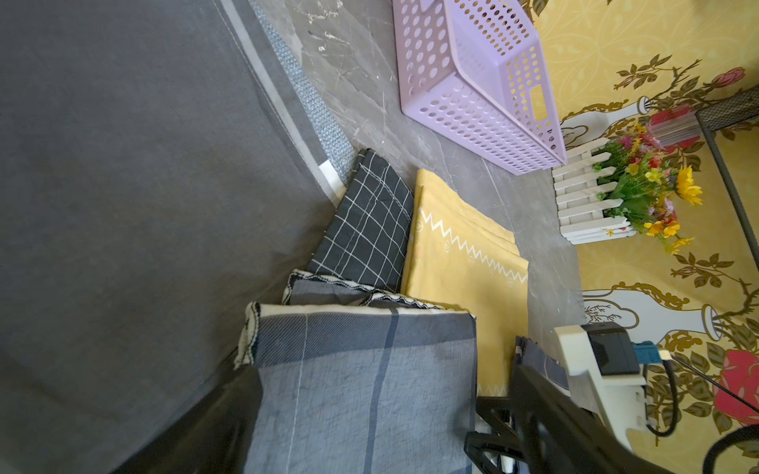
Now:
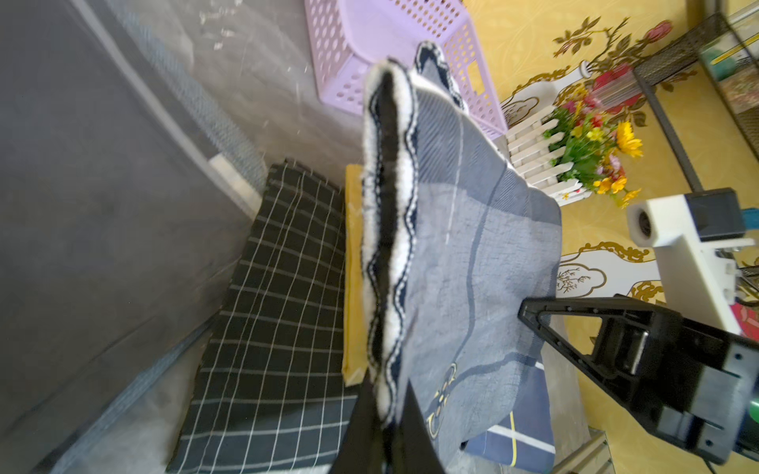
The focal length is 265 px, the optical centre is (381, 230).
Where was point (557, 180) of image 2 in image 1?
[603, 215]
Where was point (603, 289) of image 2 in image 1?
[634, 332]
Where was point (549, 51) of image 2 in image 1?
[610, 83]
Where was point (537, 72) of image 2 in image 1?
[592, 101]
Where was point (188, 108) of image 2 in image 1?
[306, 113]
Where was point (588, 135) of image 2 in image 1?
[646, 175]
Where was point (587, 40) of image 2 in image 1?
[652, 77]
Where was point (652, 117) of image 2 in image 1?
[710, 163]
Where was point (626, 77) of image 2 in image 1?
[684, 118]
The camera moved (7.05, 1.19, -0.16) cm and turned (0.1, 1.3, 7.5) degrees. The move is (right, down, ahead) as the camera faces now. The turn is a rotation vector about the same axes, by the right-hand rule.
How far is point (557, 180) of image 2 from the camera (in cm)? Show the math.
In image 1: (603, 215)
Lens distortion: small
Corrected for the turn = (603, 215) rotated by (-0.1, -1.3, -7.5) degrees = (589, 188)
Shift in x = 589 - 557 = 32 px
Pixels from centre = 589 - 381 = 208 px
Depth = (focal length * move right - pixels from centre * move ahead) / shift = (265 * 7.05 - 208 * (-0.16)) / 32 = (1868.25 - (-33.28)) / 32 = 1901.53 / 32 = 59.4 cm
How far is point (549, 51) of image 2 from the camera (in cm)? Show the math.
In image 1: (610, 83)
Lens distortion: small, but non-square pixels can throw off triangulation
Depth by eye ≈ 60.4 cm
